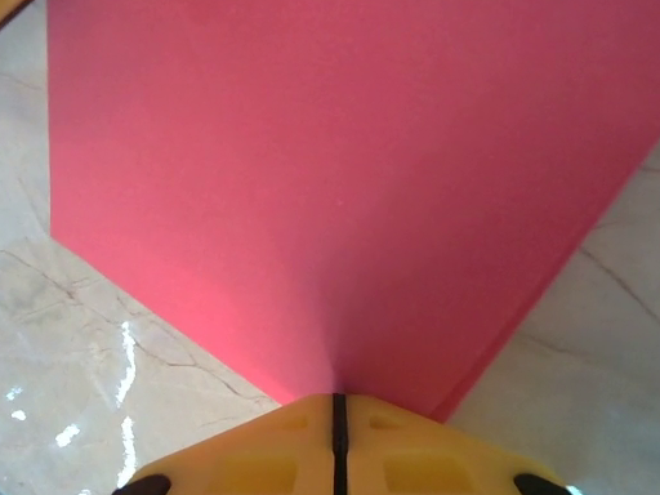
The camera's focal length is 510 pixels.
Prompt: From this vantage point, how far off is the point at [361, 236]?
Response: 77 millimetres.

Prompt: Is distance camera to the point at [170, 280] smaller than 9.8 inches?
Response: Yes.

